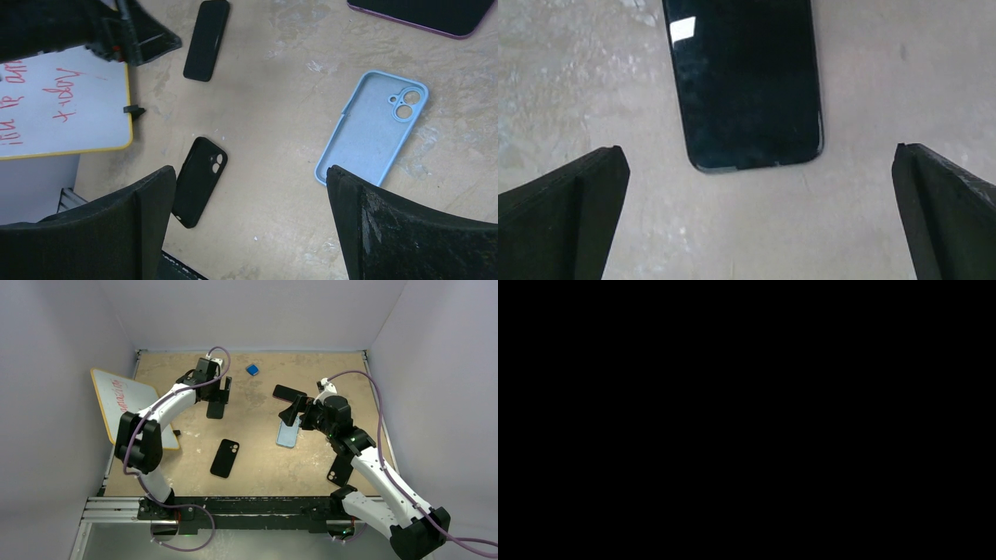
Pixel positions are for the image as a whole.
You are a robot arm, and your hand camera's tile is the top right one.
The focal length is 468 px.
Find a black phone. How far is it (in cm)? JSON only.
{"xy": [737, 17], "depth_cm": 22.7}
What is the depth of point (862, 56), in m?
0.239
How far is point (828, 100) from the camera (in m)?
0.243
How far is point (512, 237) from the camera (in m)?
0.086
